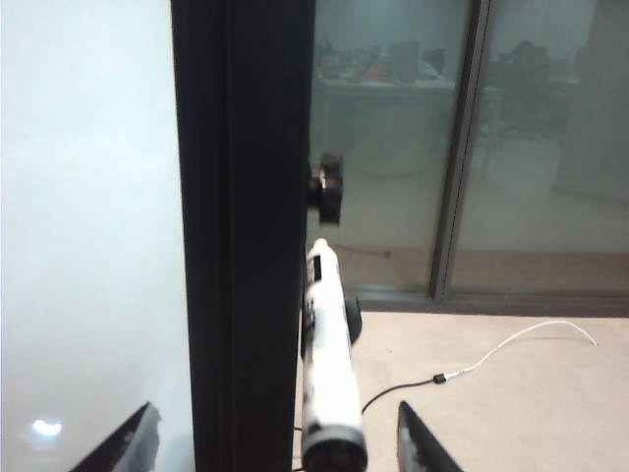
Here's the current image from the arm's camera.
Any idea how far pixel (564, 305) is from pixel (439, 251), in feet?

Approx. 1.8ft.

Can you see whether pixel (449, 102) or pixel (424, 265) is farther from the camera?

Pixel (424, 265).

Depth check: which is nearer the camera, pixel (322, 20) or pixel (439, 251)?

Pixel (322, 20).

Measure the straight-line distance from pixel (570, 152) to pixel (449, 102). Report lengths in feet.

Approx. 1.5ft.

What distance is there between pixel (424, 265) and pixel (611, 298), in feet?

Approx. 2.5ft.

Pixel (570, 152) is how far from the camera, in feet?

Approx. 5.1ft.

Pixel (564, 305) closer than 2.6ft to the lens? Return a boolean.

False

